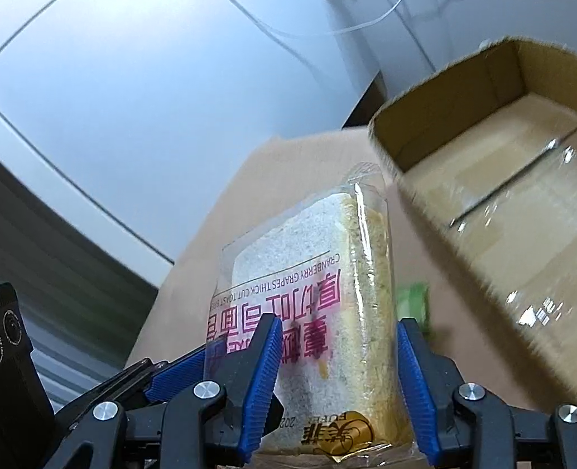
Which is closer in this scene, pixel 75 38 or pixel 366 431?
pixel 366 431

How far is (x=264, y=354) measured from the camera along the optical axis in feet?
0.311

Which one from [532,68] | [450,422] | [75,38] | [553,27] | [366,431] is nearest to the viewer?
[450,422]

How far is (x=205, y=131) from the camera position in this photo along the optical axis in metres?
0.480

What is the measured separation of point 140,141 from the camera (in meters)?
0.418

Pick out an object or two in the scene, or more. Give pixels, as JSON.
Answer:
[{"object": "clear-wrapped sliced bread pack", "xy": [331, 310]}]

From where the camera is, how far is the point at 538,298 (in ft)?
0.513

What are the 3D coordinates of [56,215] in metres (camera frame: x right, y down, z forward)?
(-0.294, -0.024, 0.362)

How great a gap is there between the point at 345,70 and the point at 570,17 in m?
0.476

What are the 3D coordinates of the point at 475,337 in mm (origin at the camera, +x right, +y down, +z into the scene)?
(108, 61, 173)

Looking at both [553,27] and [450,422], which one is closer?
[450,422]

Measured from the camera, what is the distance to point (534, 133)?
21.7 cm

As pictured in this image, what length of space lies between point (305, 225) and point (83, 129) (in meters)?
0.367

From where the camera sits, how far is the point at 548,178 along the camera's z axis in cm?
19.2

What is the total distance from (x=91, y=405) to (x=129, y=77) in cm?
39.7

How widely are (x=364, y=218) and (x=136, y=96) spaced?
1.311ft

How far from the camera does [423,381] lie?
0.077 meters

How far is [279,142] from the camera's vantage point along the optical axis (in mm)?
489
